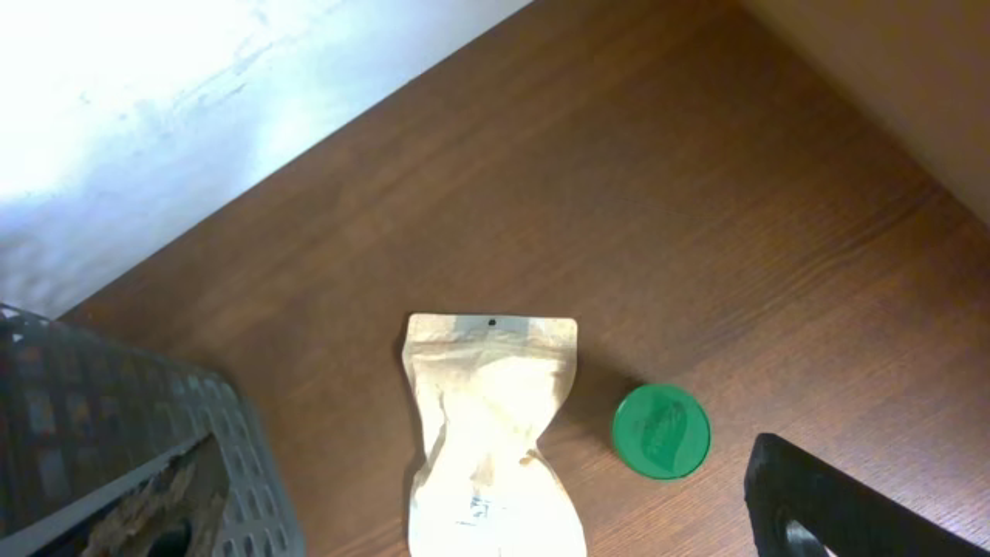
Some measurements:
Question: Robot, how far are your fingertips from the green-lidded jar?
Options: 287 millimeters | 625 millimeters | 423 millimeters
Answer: 287 millimeters

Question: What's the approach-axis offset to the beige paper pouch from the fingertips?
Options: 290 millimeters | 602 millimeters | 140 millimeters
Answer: 290 millimeters

